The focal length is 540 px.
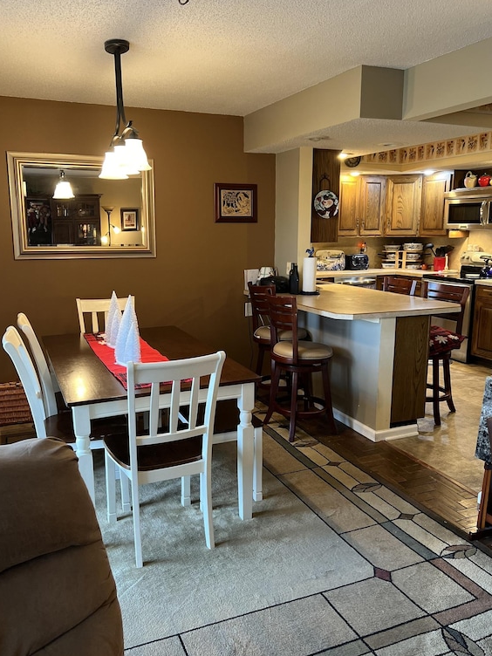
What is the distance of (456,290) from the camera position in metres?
4.51

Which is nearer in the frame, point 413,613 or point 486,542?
point 413,613

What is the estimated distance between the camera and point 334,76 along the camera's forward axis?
11.4 ft

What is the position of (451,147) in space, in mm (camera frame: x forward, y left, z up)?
(5958, -2263, 1983)

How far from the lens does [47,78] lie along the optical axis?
3462 millimetres

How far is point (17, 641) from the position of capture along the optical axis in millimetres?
1096

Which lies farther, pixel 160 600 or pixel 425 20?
pixel 425 20

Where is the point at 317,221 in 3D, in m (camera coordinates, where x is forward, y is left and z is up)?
(4.68, -0.63, 0.93)

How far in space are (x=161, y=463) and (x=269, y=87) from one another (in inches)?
106

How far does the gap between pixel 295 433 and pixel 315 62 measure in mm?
2408

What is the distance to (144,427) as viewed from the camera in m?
3.21

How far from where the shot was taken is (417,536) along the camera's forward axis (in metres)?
2.59

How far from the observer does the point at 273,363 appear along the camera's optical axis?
3.93 metres

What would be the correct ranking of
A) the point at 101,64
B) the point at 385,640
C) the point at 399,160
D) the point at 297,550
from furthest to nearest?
1. the point at 399,160
2. the point at 101,64
3. the point at 297,550
4. the point at 385,640

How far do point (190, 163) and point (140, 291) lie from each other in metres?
1.17

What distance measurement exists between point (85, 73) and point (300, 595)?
319cm

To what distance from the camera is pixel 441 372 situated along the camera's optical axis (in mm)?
5504

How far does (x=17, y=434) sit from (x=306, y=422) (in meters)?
2.13

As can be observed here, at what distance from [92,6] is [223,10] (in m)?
0.57

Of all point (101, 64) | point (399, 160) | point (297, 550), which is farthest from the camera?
point (399, 160)

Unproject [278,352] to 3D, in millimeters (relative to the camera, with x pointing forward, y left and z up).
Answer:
(3858, -235, -179)

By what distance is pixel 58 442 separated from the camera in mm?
1335

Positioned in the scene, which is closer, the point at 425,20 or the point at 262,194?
the point at 425,20
